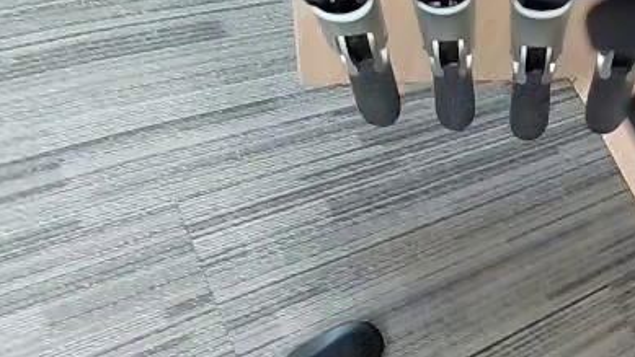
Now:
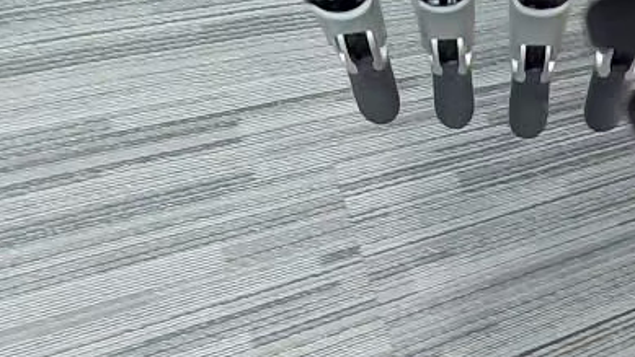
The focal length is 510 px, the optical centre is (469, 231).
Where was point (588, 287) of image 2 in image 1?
[477, 310]
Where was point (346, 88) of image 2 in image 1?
[196, 115]
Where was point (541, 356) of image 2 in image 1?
out of view
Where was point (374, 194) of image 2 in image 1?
[229, 232]
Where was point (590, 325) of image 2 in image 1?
[479, 349]
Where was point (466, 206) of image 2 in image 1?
[338, 236]
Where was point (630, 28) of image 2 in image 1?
on the gripper
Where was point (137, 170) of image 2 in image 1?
out of view
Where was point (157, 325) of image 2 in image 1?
out of view
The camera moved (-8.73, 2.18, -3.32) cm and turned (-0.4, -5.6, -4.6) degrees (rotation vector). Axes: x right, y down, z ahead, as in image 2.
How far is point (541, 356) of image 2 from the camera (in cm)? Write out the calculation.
Same point in image 1: out of view, so can't triangulate
Depth ≈ 57.9 cm
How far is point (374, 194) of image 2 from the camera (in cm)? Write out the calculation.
Same point in image 1: (229, 232)
Lens distortion: small
Without the rotation = (229, 232) rotated by (0.4, 5.6, 4.6) degrees = (288, 212)
Disparity in x = 288 - 374 = -86 px
Pixels from centre = 288 - 469 = -181 px
Depth = (focal length · move right - pixels from centre · move ahead) / disparity = (510 · (-8.73) - (-181) · (-3.32)) / (-86) = (-4452.3 - 600.92) / (-86) = -5053.22 / (-86) = 58.8 cm
